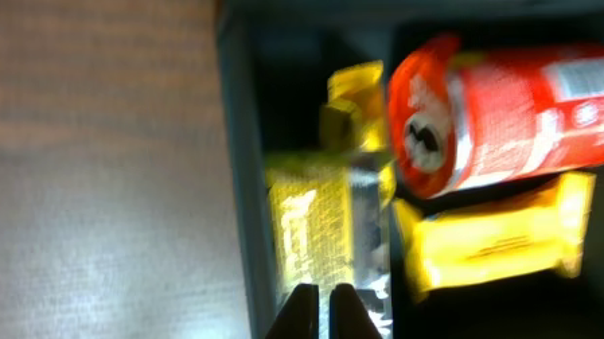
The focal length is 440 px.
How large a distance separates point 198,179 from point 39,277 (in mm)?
88

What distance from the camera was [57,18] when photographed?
19.6 cm

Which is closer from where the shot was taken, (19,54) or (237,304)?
(19,54)

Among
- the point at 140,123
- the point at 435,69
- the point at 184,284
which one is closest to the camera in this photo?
the point at 435,69

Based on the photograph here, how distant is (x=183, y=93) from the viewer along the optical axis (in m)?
0.22

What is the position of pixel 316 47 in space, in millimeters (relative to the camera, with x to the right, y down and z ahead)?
(8, -63, 223)

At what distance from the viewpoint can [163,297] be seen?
233 mm

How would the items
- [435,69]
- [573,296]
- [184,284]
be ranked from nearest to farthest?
[435,69] < [184,284] < [573,296]

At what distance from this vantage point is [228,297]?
0.794ft

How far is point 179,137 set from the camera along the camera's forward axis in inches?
8.63

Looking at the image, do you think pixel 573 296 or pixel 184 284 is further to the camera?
pixel 573 296

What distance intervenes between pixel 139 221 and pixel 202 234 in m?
0.03

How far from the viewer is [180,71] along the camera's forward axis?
0.700 ft

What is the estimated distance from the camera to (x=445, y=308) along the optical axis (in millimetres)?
269

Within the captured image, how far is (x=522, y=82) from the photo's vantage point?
0.608 feet

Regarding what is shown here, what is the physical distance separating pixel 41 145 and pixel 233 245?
103mm

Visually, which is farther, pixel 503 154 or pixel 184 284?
pixel 184 284

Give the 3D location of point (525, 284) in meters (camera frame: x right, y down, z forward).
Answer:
(0.143, 0.074, 0.276)

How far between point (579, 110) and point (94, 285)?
0.805 feet

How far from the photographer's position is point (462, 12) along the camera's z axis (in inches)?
6.92

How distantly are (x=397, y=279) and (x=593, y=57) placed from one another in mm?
157

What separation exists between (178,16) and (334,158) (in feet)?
0.34

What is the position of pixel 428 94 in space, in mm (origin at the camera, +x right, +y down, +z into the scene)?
(60, -35, 202)
